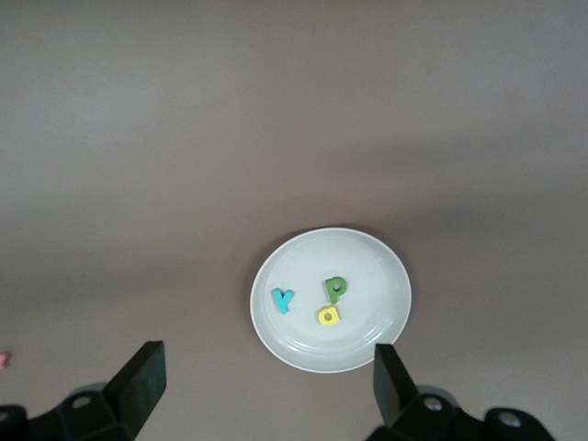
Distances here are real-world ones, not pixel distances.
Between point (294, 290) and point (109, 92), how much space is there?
0.31 meters

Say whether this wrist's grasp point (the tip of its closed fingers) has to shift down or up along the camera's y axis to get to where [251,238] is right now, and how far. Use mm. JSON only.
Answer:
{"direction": "up", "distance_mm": 40}

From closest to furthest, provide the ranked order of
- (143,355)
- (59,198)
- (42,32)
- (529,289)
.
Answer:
(143,355) → (42,32) → (59,198) → (529,289)

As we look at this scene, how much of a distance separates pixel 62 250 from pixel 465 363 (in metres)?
0.55

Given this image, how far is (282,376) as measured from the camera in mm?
489

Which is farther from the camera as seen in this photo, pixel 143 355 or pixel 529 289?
pixel 529 289

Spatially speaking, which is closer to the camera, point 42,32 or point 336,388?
point 42,32

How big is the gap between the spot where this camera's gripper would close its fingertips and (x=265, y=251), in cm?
27.9

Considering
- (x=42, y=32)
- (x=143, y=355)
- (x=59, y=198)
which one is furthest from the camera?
(x=59, y=198)

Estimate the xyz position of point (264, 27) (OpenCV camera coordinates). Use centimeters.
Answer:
(-3.4, -20.7, 37.5)

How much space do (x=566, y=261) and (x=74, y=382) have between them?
0.68m

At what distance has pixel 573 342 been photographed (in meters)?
0.48

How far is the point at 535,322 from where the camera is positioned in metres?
0.47

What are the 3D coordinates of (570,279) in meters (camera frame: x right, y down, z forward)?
(0.355, 0.075, 0.457)

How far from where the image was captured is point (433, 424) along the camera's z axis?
0.10m

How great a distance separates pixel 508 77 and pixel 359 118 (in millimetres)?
170

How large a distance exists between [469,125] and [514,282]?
0.21 metres

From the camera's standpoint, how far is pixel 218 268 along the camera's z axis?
0.45m

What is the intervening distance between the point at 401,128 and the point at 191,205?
0.26m

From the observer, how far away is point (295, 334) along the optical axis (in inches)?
18.30

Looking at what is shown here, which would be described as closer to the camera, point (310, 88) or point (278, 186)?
point (310, 88)

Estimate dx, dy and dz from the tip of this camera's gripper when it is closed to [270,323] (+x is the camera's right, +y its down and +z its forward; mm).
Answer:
(-22, 71, 291)

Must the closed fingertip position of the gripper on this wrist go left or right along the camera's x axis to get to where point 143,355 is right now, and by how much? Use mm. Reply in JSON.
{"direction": "left", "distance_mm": 47}

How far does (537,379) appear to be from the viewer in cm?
49.6

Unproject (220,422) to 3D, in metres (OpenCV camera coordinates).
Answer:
(-0.110, 0.289, 0.509)

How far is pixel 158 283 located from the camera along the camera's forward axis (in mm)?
450

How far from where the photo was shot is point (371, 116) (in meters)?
0.40
